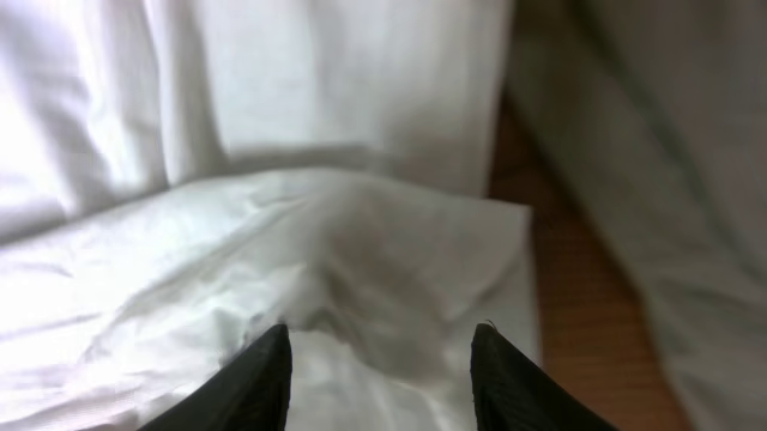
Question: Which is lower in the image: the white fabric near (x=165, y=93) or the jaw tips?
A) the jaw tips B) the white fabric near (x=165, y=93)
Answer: A)

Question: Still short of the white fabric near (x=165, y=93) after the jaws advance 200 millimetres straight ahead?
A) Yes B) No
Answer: B)

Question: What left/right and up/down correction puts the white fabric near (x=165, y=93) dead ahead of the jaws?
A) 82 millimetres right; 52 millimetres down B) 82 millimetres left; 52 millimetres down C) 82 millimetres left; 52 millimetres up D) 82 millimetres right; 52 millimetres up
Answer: C)

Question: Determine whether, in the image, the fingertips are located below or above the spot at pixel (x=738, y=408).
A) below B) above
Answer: B)

